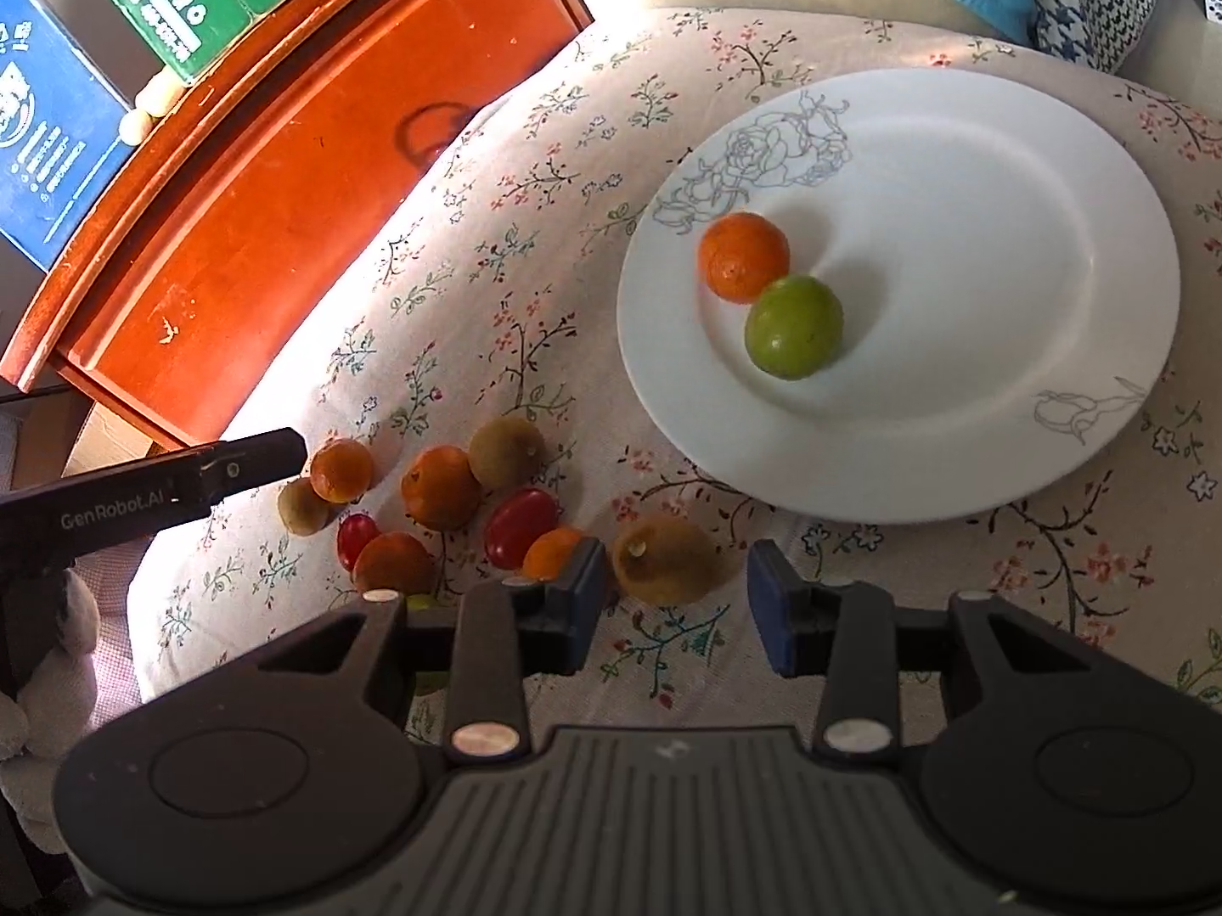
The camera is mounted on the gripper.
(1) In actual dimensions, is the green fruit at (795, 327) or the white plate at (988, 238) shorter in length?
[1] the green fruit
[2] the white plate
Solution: [1] the green fruit
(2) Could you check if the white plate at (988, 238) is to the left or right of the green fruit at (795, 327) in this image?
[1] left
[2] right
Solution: [2] right
